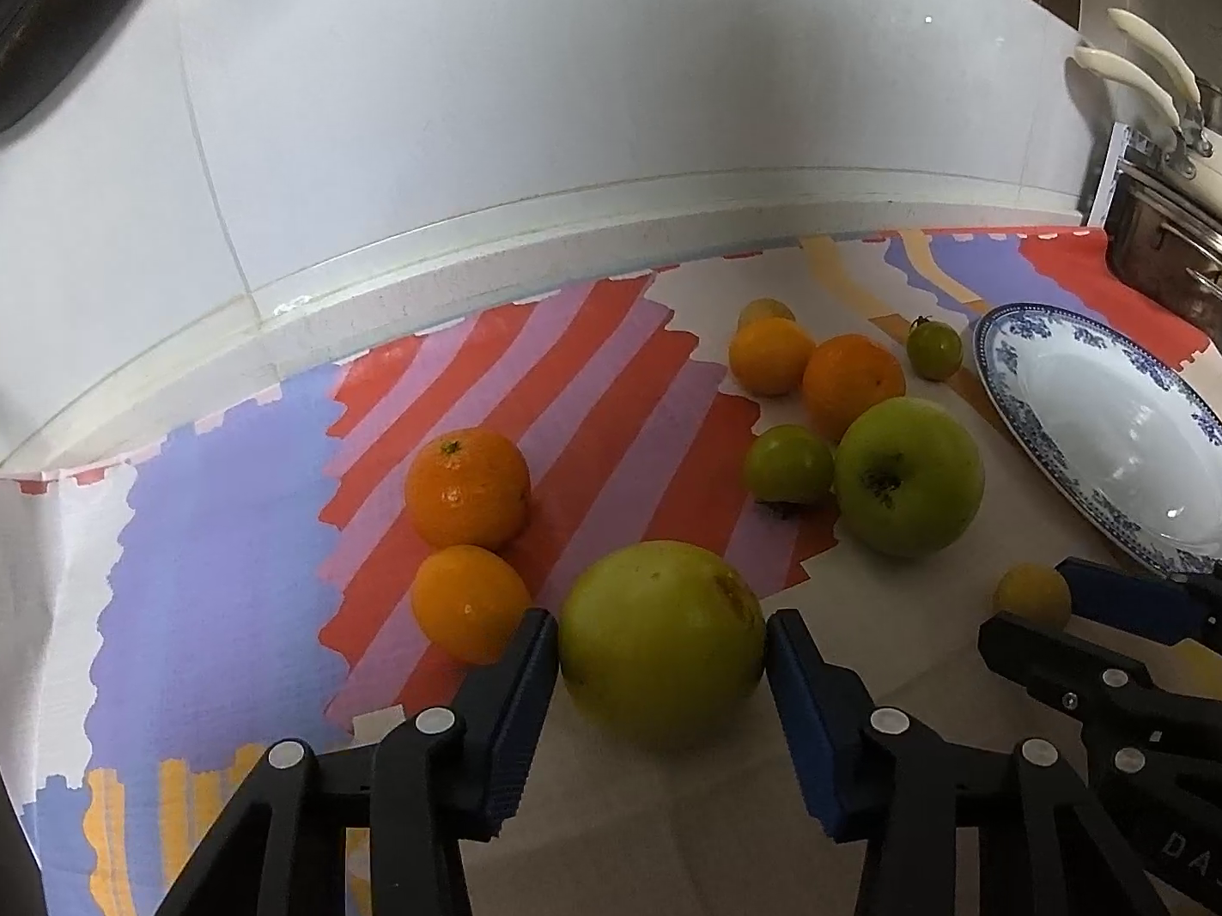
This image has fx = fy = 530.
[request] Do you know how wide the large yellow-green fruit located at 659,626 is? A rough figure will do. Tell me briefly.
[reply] Roughly 43 millimetres.
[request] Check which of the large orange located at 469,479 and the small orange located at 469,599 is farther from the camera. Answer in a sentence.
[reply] The large orange, it's more distant.
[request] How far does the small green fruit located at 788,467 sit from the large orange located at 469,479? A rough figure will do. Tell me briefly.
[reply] Somewhere around 97 millimetres.
